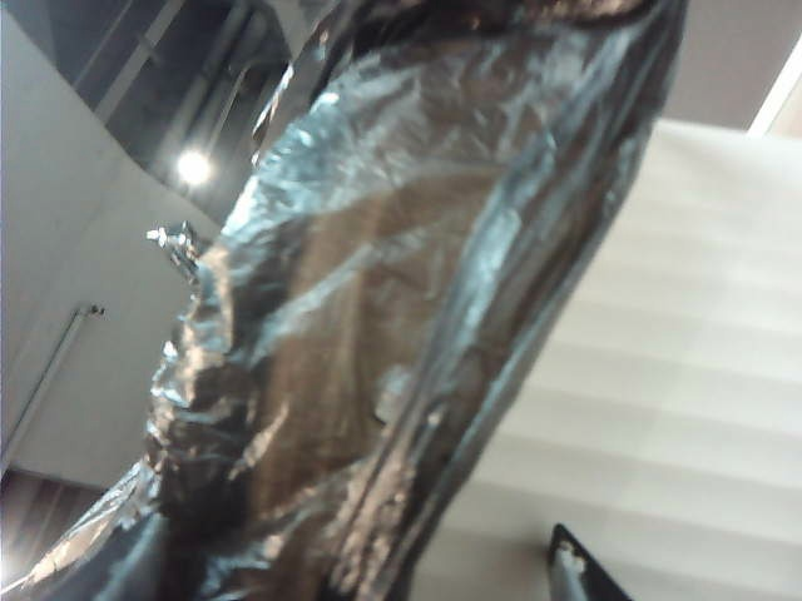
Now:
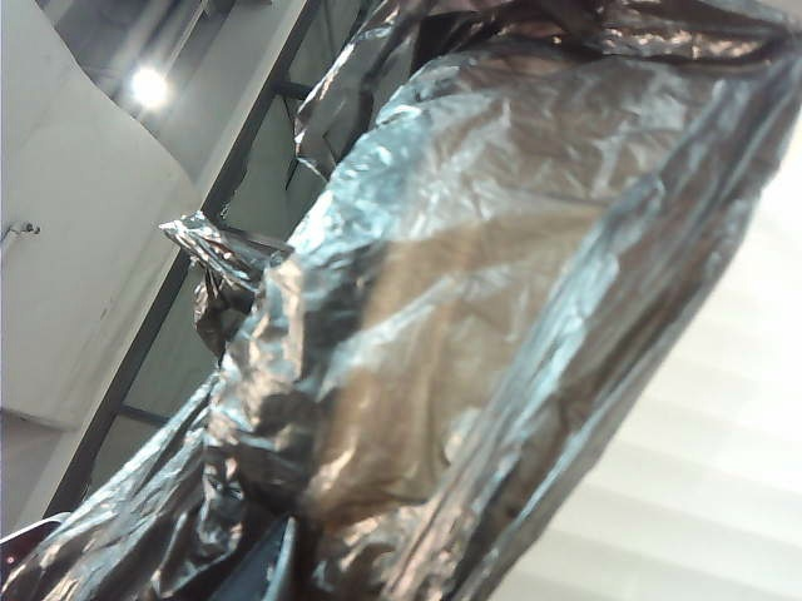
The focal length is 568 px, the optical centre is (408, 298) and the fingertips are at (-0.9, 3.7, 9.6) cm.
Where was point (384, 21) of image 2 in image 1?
[318, 44]
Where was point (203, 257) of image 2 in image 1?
[177, 262]
